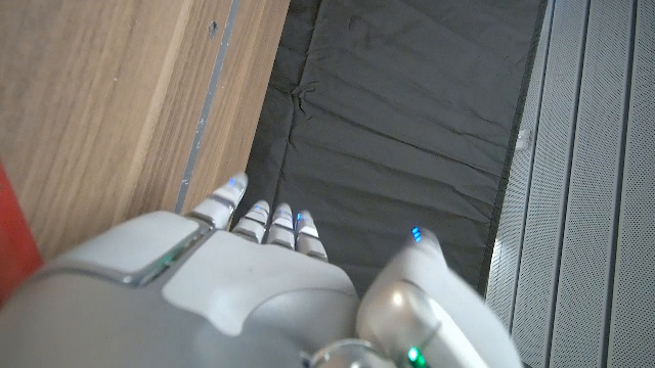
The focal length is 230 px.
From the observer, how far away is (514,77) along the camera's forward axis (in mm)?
807

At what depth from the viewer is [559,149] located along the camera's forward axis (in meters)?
1.344

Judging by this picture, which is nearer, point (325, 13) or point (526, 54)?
point (325, 13)

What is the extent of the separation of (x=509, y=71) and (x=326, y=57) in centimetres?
66.4

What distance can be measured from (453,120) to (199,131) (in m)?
0.785

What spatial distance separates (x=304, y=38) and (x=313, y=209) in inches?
17.41

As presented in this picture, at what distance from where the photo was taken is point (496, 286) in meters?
1.434

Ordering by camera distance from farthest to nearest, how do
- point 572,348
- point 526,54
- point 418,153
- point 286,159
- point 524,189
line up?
point 524,189
point 572,348
point 526,54
point 418,153
point 286,159

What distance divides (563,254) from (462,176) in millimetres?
968

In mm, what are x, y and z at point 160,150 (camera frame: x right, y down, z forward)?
(-135, -30, 188)

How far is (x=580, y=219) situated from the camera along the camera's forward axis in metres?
1.164

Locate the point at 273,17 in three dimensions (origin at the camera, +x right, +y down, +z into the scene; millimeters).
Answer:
(-92, -297, 424)

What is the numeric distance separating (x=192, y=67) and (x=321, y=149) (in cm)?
44.7

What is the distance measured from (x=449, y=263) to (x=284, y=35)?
0.821 meters

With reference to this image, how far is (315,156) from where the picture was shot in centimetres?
63.4

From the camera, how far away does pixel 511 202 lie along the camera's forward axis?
59.61 inches

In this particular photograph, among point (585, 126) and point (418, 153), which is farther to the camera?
point (585, 126)

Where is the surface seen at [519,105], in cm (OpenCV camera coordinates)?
(70.2, -27.7, 81.0)

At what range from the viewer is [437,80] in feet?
2.445

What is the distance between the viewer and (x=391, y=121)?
0.708m

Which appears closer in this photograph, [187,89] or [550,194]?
[187,89]

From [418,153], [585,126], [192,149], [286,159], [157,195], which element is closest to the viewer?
[157,195]

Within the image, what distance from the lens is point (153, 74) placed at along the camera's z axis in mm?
159
